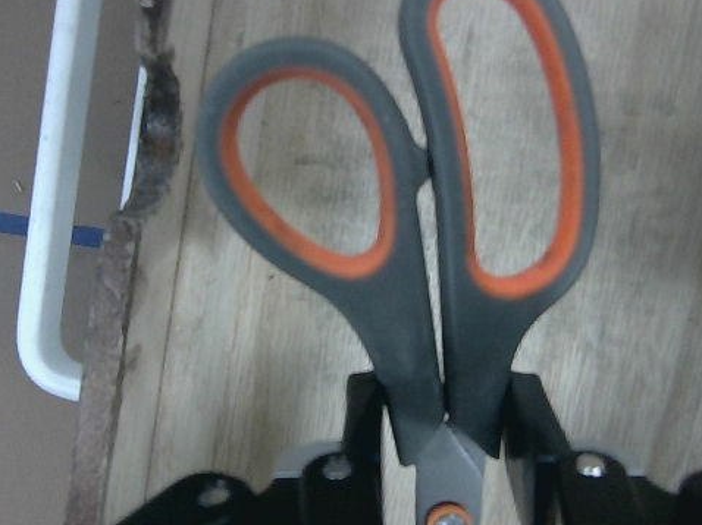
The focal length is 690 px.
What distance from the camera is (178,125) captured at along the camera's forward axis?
19.4 centimetres

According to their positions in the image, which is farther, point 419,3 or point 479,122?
point 479,122

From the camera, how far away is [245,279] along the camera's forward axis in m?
0.247

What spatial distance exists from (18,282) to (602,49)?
0.965ft

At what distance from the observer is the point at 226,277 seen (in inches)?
9.24

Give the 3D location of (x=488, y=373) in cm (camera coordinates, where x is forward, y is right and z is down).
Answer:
(14.6, 2.9, 2.4)

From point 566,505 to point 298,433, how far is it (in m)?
0.162

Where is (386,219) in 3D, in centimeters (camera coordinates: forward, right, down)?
(13.8, 0.7, -0.9)

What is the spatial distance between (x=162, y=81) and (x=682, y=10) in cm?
16.9

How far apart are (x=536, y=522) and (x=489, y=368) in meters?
0.035

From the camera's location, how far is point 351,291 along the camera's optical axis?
141 mm

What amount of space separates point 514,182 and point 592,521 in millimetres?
156

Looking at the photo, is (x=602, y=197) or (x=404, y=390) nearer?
(x=404, y=390)

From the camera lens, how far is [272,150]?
24.1 centimetres

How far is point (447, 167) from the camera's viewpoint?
5.31 inches

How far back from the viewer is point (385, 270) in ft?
0.459

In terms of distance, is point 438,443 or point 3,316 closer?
point 438,443

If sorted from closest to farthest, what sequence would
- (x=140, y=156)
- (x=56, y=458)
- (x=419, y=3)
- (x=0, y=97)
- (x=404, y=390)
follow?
(x=419, y=3), (x=404, y=390), (x=140, y=156), (x=0, y=97), (x=56, y=458)

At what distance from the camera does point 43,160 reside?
21.2 cm

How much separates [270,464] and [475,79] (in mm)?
155

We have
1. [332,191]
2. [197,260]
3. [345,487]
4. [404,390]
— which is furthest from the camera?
[332,191]

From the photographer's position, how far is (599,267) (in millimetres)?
233

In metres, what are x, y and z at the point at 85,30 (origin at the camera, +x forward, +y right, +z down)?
(0.212, -0.080, -0.071)
